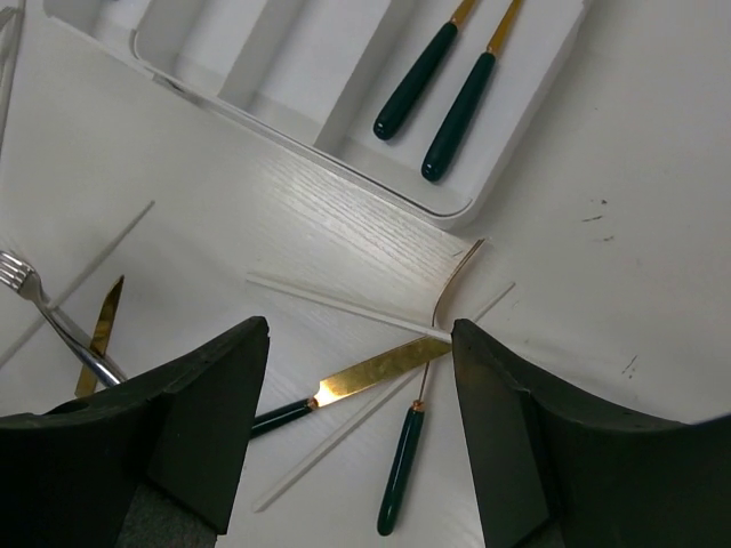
Operator: In this image, how far are the gripper's fingertips from the silver fork? Use m. Leave out the unit.
Robot: 0.39
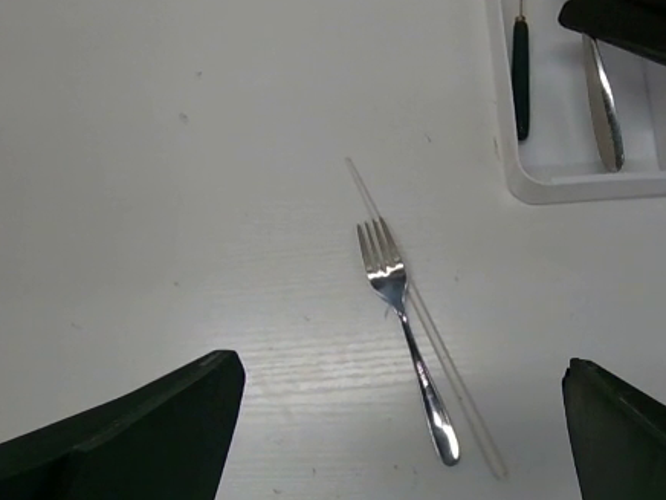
Operator: In this image, how far are the gripper's fingertips from the dark handle? Use m. Leave out the unit.
Robot: 0.33
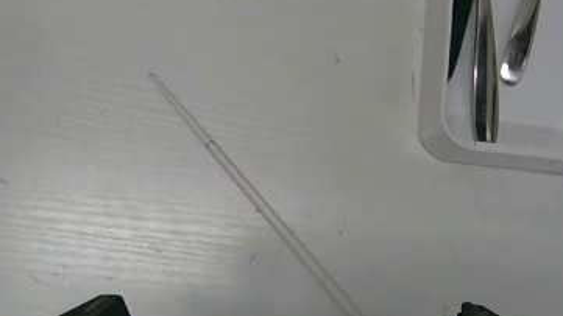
Operator: In this image, how far are the gripper's fingertips from the silver fork at pixel column 515, row 59? Use m. Leave out the unit.
Robot: 0.27
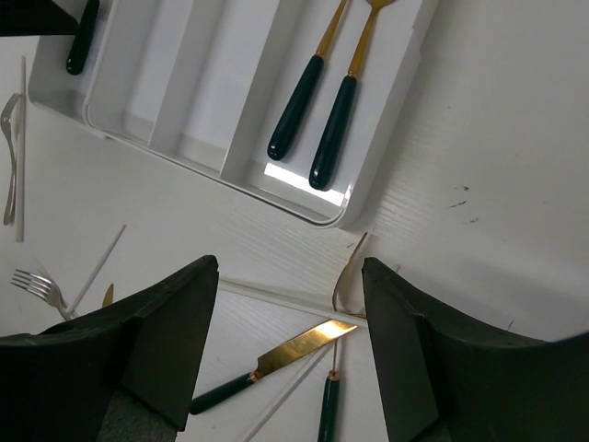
Operator: In this image, how far are the gripper's fingertips from the dark handle at pixel column 289, row 123? Use m. Leave out the unit.
Robot: 0.15
